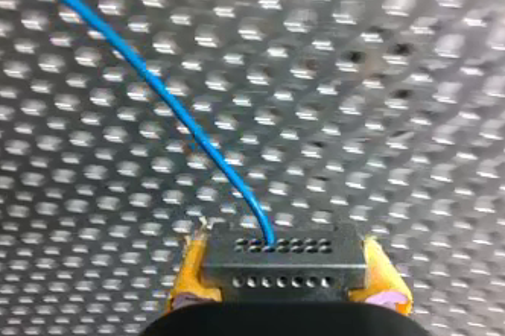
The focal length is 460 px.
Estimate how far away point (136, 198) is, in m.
0.256
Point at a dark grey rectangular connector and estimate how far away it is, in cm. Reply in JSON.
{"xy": [303, 269], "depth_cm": 11.4}
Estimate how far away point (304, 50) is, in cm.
20.0
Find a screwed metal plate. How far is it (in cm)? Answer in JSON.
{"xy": [396, 108], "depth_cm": 20.7}
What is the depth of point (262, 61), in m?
0.205
